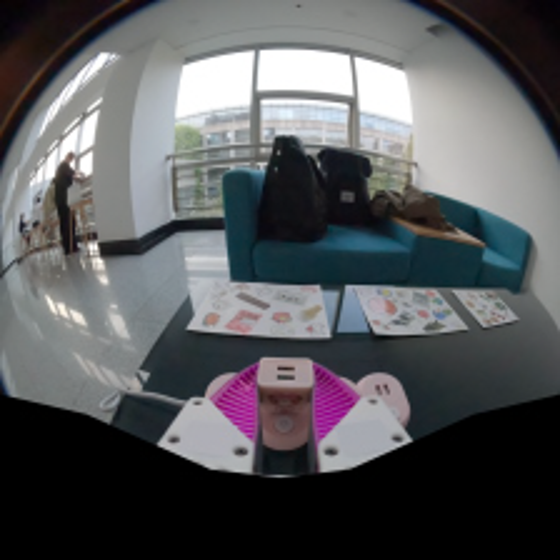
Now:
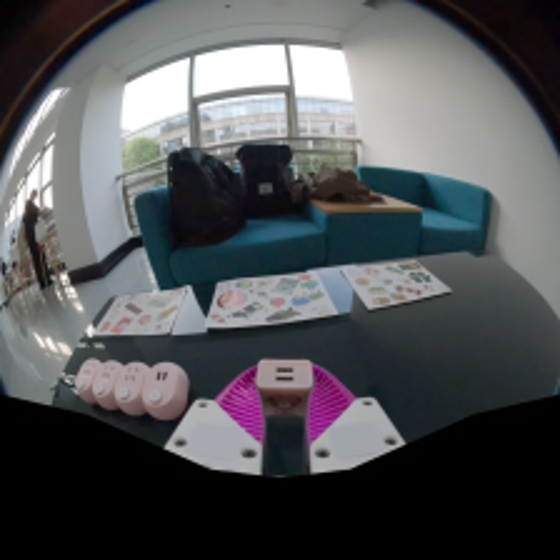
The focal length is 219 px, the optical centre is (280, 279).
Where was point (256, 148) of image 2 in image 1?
[338, 154]
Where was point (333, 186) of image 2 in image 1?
[420, 209]
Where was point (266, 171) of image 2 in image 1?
[349, 179]
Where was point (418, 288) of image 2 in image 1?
[503, 315]
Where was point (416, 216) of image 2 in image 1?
[479, 250]
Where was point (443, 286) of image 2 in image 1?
[514, 315]
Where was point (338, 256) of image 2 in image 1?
[418, 276]
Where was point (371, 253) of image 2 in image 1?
[442, 278]
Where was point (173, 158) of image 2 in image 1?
[283, 143]
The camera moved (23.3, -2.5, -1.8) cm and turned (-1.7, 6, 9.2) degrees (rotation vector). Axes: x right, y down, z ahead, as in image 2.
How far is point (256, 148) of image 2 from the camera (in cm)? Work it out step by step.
Same point in image 1: (338, 154)
Lens distortion: too large to triangulate
Depth by eye ≈ 104.3 cm
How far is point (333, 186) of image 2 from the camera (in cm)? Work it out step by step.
Same point in image 1: (420, 209)
Lens distortion: too large to triangulate
Depth by eye ≈ 80.2 cm
